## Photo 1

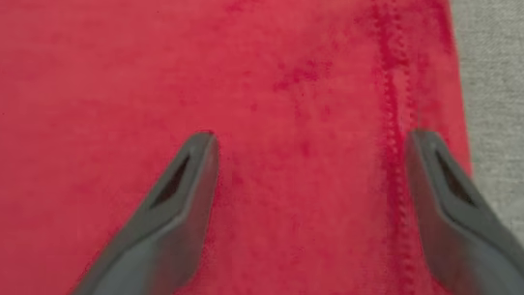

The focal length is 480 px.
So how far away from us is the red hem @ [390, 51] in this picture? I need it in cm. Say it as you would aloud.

thirteen centimetres

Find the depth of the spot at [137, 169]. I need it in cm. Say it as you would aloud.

eleven centimetres

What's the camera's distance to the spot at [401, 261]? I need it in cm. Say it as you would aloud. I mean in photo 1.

ten centimetres

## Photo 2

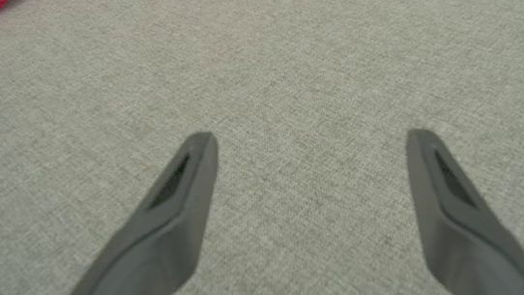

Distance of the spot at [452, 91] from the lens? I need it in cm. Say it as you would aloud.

twenty centimetres

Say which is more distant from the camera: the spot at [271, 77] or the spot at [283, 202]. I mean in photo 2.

the spot at [271, 77]

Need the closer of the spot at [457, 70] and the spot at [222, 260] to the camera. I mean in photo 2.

the spot at [222, 260]

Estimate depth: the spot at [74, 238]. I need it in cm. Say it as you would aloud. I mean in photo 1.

eleven centimetres

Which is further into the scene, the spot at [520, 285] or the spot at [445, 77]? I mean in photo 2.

the spot at [445, 77]

